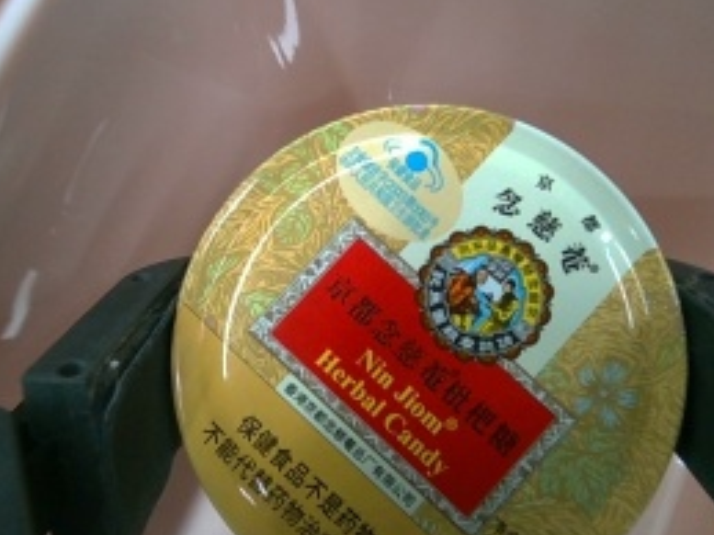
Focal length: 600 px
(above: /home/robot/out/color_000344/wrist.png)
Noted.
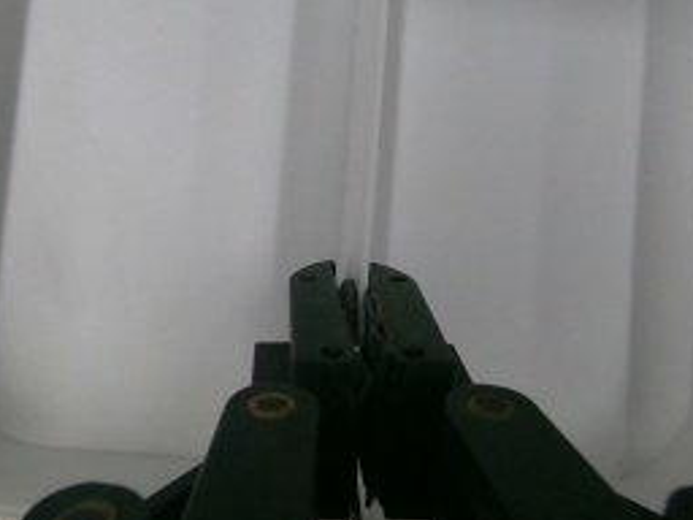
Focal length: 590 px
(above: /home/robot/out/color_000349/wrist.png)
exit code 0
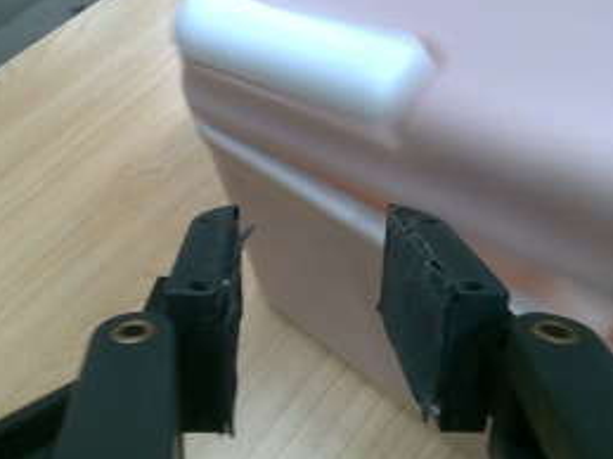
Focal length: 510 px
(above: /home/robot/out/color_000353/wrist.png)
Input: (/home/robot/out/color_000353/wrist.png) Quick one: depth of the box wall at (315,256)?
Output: About 18.2 centimeters.
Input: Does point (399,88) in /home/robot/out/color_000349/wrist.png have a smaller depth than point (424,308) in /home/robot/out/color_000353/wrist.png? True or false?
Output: False.
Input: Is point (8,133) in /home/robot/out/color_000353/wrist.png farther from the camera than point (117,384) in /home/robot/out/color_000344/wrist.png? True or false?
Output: True.
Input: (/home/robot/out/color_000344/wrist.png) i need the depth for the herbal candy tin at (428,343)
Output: About 7.6 centimeters.
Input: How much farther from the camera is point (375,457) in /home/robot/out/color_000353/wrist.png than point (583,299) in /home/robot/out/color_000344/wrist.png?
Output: 14.0 centimeters.
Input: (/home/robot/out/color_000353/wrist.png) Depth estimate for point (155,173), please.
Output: About 30.5 centimeters.
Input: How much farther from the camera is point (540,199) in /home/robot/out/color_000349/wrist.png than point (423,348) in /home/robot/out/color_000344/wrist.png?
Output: 11.5 centimeters.
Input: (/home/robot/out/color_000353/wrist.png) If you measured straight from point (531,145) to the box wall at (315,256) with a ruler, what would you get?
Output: About 8.6 centimeters.
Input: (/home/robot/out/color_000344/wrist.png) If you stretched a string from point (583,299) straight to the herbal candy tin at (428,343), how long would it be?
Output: About 2.0 centimeters.
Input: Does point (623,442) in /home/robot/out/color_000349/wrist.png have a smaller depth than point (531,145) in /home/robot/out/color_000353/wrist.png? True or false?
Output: False.
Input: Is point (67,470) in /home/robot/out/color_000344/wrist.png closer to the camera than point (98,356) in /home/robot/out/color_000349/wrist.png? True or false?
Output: True.
